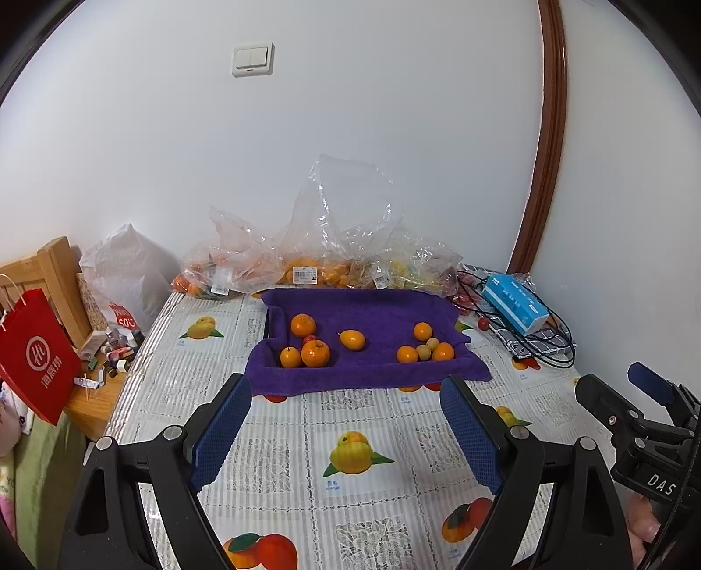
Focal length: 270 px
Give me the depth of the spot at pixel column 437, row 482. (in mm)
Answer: 264 mm.
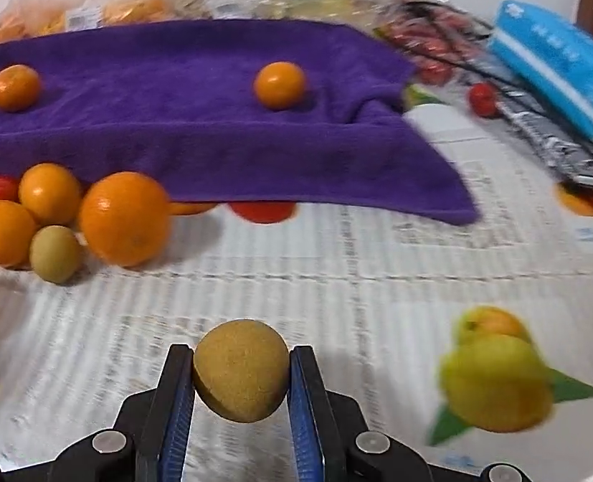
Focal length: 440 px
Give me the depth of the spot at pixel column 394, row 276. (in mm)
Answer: 196 mm.
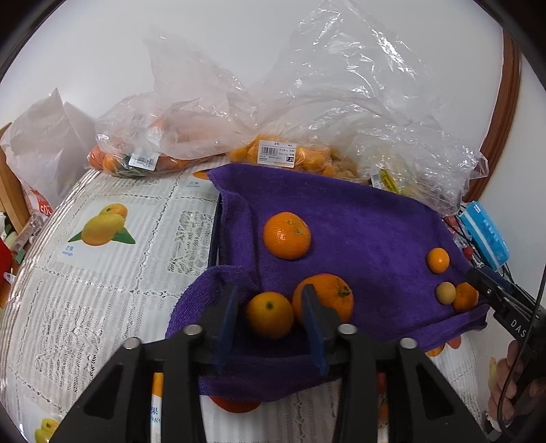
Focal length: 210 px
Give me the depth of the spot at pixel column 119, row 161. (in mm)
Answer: 207 mm.
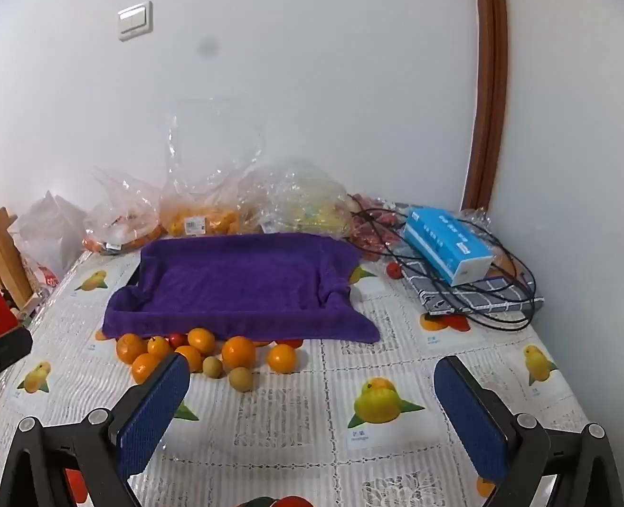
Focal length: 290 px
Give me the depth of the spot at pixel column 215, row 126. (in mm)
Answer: 452 mm.
